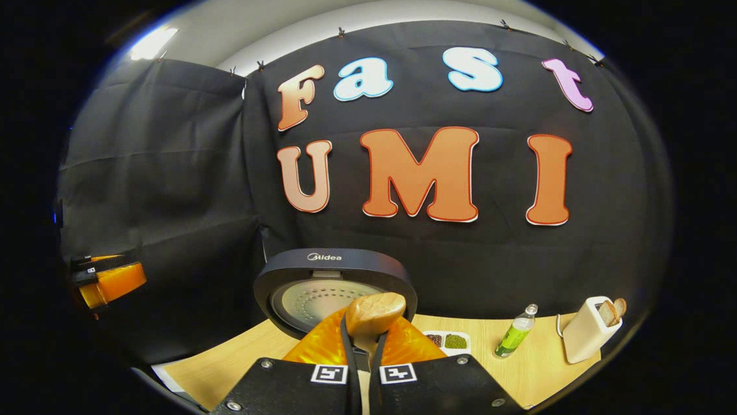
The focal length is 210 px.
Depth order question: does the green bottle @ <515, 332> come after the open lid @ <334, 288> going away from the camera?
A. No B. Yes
B.
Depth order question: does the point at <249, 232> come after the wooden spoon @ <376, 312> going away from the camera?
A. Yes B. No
A.
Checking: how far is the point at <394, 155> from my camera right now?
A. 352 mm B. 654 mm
B.
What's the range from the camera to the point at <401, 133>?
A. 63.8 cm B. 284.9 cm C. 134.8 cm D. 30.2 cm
A.
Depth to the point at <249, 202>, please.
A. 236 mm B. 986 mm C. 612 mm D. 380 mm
B.
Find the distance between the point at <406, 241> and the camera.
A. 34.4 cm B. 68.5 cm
B.
